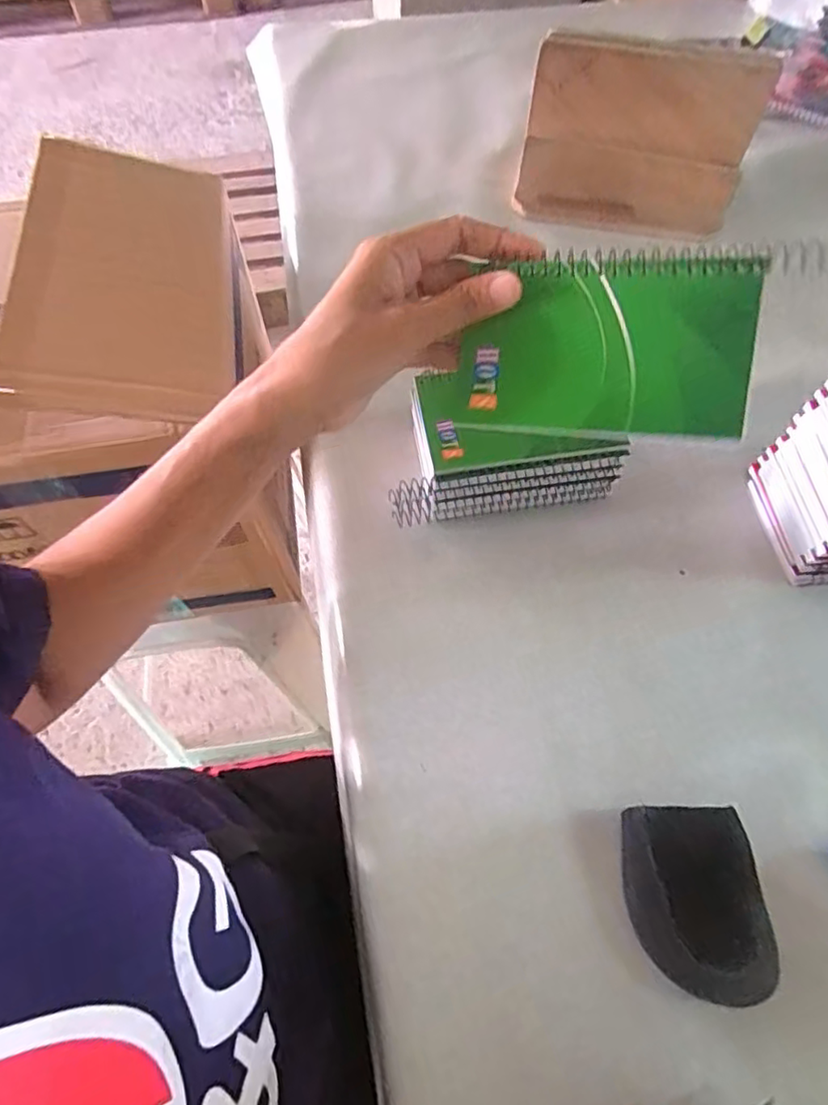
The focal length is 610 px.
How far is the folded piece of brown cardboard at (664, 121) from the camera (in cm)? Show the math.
Opposite edges: (528, 111), (752, 140)
Physical size ≈ 20.1 cm
Size in the image = √((752 - 528)² + (140 - 111)²) = 226 px
Distance = focal length × physical size / size in the image = 610 × 20.1 / 226 = 54.3 cm
